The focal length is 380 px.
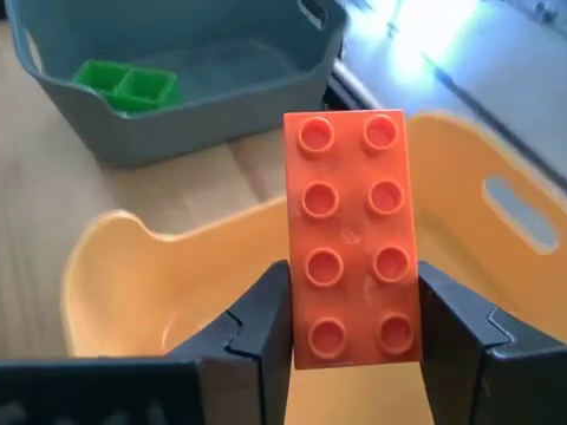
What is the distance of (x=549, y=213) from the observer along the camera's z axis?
0.561 feet

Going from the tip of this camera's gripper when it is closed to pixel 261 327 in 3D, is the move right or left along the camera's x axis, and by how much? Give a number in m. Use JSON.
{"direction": "left", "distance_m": 0.023}

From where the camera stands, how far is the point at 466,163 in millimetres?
202

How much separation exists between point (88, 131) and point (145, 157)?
37mm

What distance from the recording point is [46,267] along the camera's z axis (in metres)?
0.231

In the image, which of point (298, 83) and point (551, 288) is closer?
point (551, 288)

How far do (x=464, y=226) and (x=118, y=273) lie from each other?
0.185 m

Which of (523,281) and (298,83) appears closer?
(523,281)

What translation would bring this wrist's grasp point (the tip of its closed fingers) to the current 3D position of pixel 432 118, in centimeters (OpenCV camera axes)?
(6.1, -6.9, 9.2)

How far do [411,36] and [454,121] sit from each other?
2232 mm

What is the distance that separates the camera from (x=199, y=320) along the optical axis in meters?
0.206

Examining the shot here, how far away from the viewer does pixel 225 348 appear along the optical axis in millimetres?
62

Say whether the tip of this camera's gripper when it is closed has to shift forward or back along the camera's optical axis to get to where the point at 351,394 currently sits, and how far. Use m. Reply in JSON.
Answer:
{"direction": "forward", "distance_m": 0.081}

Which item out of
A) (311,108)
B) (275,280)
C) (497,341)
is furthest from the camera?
(311,108)

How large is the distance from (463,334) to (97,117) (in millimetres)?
223

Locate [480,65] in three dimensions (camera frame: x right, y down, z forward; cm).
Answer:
(105.6, -78.9, 196.7)

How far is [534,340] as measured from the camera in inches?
2.34

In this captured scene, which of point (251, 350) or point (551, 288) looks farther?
point (551, 288)

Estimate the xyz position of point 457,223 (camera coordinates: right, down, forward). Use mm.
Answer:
(105, 7, 223)

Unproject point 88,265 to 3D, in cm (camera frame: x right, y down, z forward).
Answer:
(-7.1, 1.9, 14.6)

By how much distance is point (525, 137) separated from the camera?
5.311ft

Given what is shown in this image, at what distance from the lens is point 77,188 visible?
0.874 feet

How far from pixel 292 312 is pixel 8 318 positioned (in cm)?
19.3

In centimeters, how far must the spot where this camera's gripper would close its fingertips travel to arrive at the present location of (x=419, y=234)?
14.9

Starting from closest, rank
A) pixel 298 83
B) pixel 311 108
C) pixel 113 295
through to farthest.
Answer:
1. pixel 113 295
2. pixel 298 83
3. pixel 311 108

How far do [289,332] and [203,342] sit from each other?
3.2cm

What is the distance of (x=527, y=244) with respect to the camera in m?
0.185
